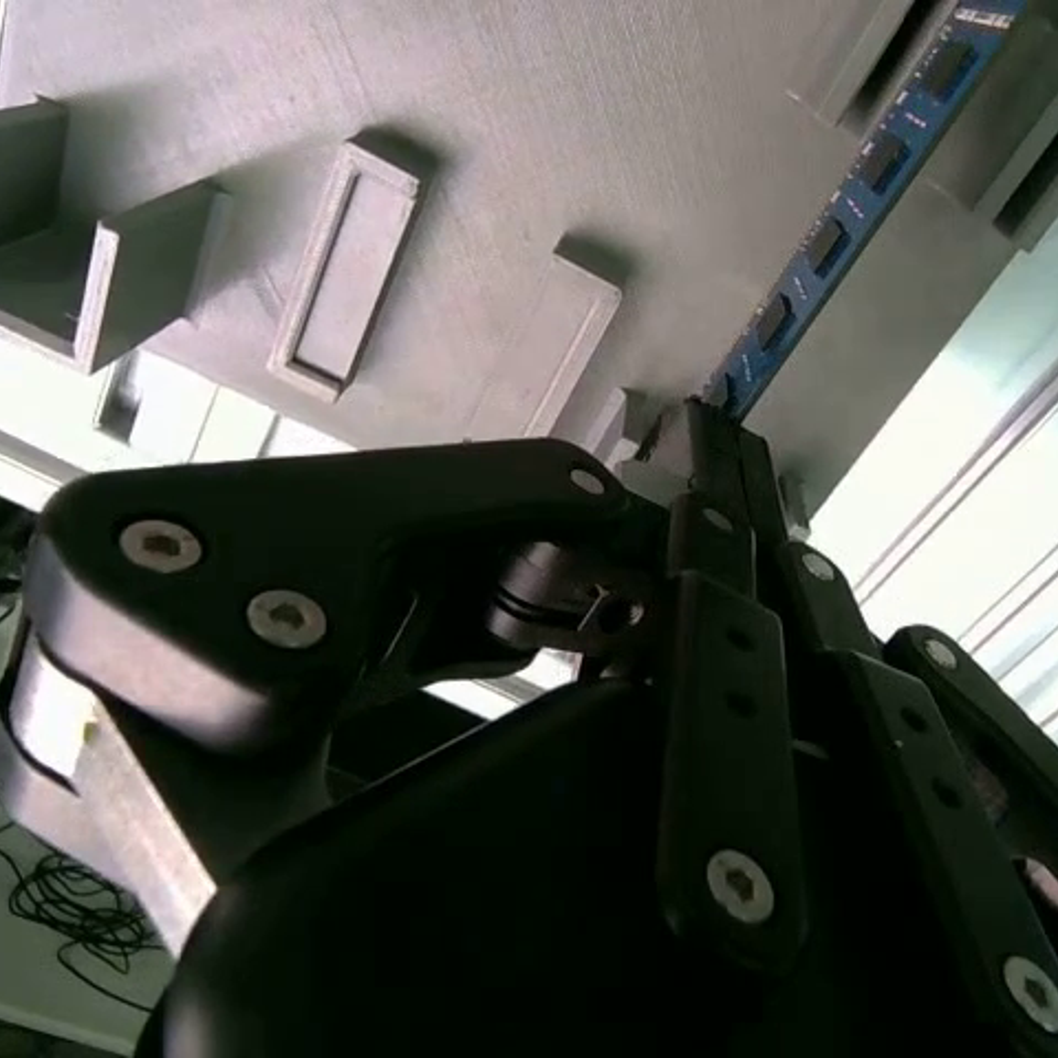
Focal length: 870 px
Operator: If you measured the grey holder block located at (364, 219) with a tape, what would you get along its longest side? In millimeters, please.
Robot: 58
